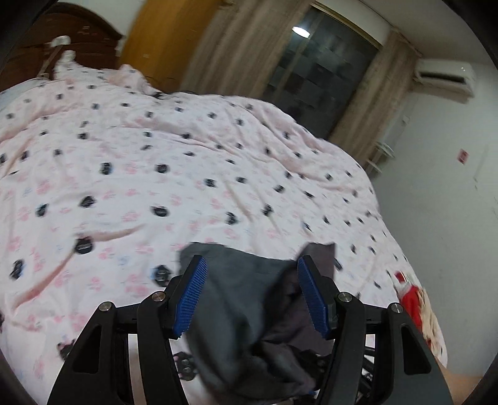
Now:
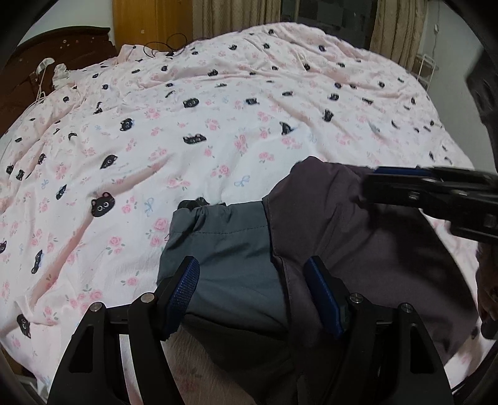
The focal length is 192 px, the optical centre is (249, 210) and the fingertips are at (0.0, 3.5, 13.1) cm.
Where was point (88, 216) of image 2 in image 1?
[71, 250]
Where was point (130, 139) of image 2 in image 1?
[108, 189]
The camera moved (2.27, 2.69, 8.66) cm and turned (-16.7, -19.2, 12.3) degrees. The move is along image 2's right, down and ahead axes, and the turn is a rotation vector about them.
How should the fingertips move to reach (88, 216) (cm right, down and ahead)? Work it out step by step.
Match in image 1: (71, 250)
Lens distortion: too large to triangulate
Depth by eye ~ 15.2 cm
Right of the camera ~ -17.1 cm
Down from the camera ~ 0.6 cm
Offset = (right, down, depth) - fingertips = (-17.1, 0.6, 15.2) - (0.0, 3.5, 13.1) = (-17.1, -2.9, 2.1) cm
Between the fingers? no
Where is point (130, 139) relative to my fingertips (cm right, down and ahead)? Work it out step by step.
Match in image 1: (108, 189)
Lens distortion: too large to triangulate
Depth by eye ~ 24.4 cm
Right of the camera ~ -18.6 cm
Down from the camera ~ -11.1 cm
Offset = (right, down, depth) - fingertips = (-18.6, -11.1, 24.4) - (0.0, 3.5, 13.1) = (-18.6, -14.6, 11.3) cm
Between the fingers? no
